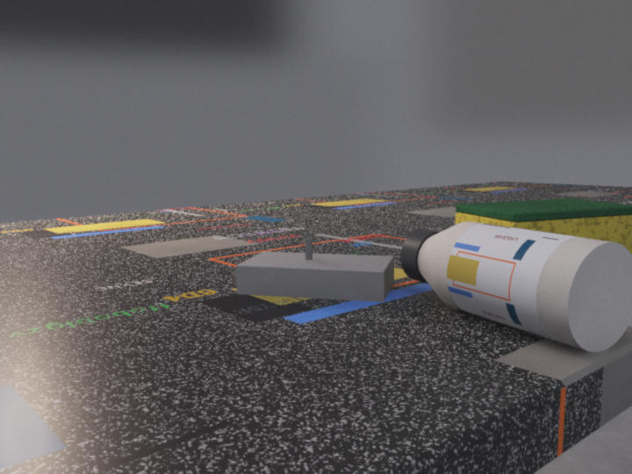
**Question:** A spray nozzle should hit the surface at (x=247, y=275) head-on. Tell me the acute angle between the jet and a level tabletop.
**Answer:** 0 degrees

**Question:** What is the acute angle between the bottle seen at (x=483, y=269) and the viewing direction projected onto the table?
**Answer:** 30 degrees

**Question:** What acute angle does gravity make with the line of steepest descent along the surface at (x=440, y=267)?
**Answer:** 6 degrees

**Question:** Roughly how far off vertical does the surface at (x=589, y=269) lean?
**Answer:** 0 degrees

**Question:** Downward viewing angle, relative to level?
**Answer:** 9 degrees

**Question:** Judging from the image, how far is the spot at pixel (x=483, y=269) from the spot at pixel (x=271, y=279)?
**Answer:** 12.4 centimetres

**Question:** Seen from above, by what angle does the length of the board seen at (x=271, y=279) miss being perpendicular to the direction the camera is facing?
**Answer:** 14 degrees

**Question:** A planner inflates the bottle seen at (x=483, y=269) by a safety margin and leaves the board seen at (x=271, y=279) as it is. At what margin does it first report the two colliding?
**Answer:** 0.8 centimetres

